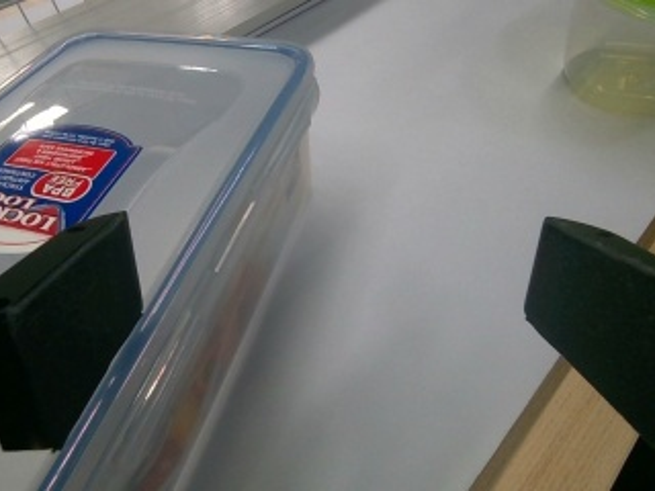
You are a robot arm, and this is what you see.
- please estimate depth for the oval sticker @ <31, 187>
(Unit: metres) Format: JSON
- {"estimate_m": 0.130}
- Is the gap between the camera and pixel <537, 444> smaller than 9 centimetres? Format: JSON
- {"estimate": false}
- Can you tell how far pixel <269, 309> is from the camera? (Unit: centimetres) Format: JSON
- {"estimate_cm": 17.9}
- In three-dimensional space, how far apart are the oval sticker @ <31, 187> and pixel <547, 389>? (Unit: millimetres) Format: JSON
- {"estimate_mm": 182}
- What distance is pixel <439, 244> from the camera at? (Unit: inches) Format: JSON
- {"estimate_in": 7.8}
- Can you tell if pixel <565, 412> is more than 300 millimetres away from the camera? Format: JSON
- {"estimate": false}
